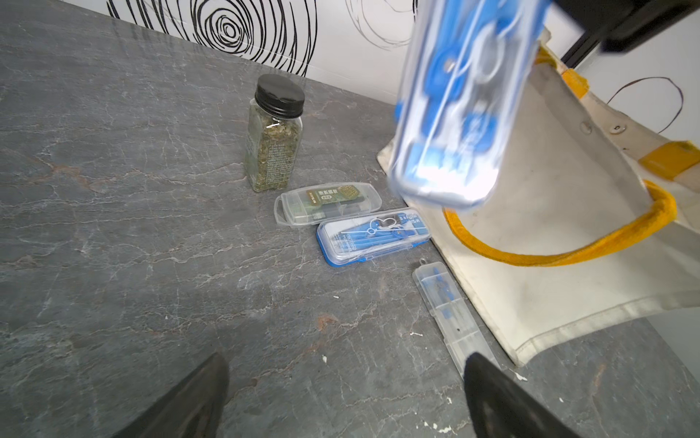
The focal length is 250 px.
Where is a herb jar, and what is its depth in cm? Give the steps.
Location: (273, 140)
Opposite edges: (247, 131), (301, 136)
Size in pixels = √((301 - 247)² + (136 - 131)²) = 54 px
Physical size ≈ 5.1 cm
Distance = focal length × physical size / size in pixels = 250 × 5.1 / 54 = 23.6 cm
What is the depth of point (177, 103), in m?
0.303
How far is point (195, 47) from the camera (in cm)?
38.7
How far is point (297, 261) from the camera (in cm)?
24.6
